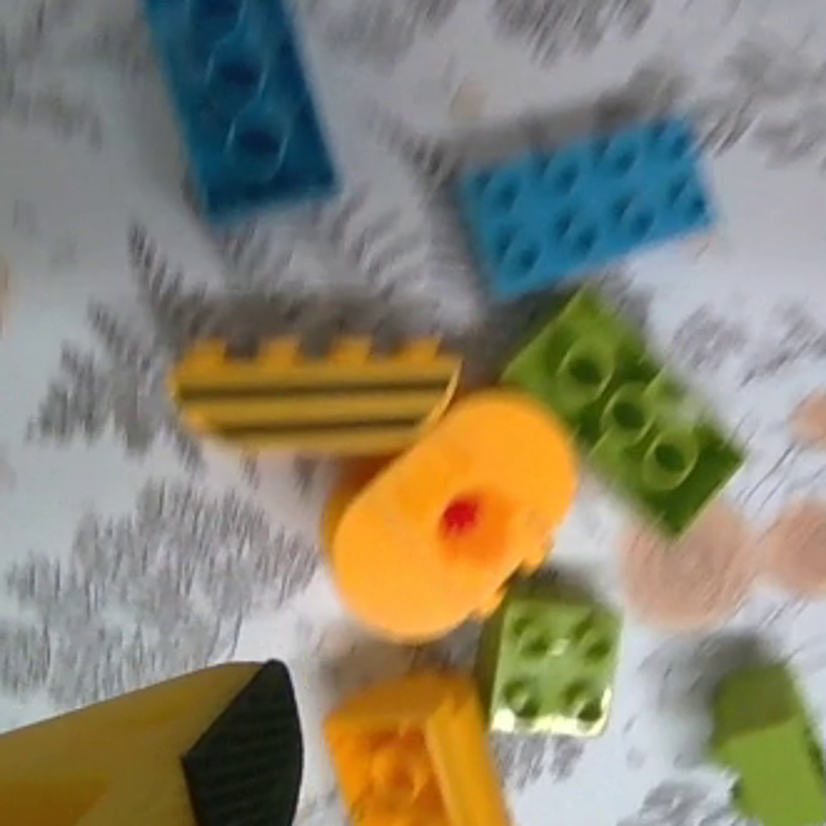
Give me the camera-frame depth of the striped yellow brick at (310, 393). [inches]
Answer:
around 8.4in
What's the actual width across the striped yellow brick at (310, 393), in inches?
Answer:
around 0.9in
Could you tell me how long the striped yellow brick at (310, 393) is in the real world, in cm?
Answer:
around 5.9cm
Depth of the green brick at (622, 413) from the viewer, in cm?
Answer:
around 24.9cm
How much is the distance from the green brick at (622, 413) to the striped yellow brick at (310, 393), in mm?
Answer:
around 80mm
